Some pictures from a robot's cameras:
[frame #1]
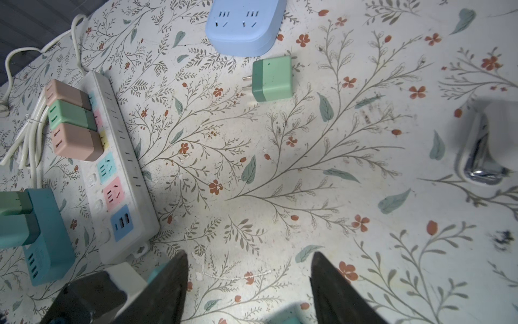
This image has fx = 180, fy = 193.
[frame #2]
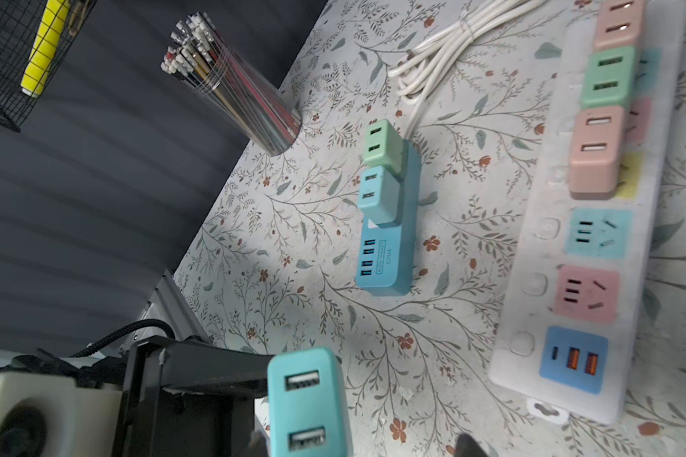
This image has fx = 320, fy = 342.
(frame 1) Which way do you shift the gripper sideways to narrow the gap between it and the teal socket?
left

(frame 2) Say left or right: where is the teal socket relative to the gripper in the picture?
right

